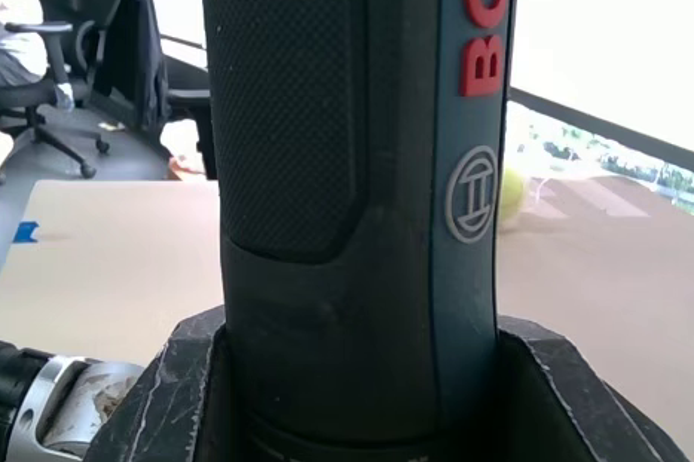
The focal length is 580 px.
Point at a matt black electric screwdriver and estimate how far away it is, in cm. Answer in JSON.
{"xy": [360, 21], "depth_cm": 5.7}
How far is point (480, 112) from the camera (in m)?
0.064
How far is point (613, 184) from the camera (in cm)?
82.8
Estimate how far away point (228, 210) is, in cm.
7.1
